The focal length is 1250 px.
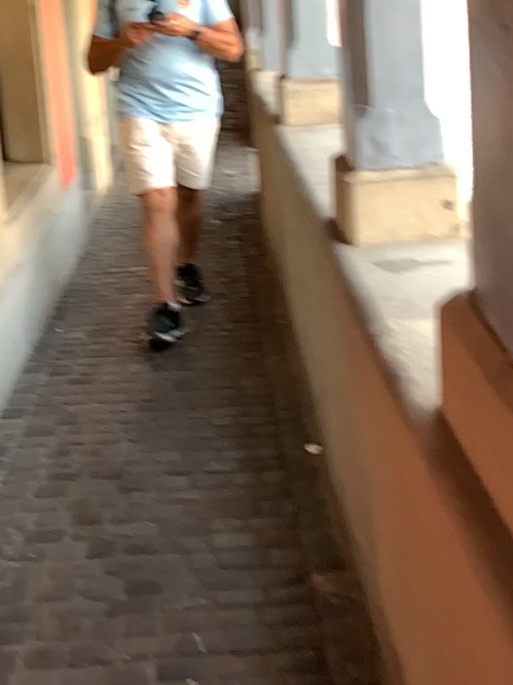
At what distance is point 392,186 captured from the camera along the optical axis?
304 centimetres

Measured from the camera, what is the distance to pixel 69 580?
9.72ft

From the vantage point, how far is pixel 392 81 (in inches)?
117

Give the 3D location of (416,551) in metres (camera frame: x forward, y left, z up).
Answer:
(2.05, -0.25, -0.33)

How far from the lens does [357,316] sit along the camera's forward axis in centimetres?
272

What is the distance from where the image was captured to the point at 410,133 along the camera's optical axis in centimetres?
297

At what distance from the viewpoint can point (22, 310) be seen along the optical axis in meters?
4.46

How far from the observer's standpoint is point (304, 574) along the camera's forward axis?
2.94 metres

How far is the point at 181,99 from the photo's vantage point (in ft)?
15.1

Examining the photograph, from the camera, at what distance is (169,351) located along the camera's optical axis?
14.7 ft
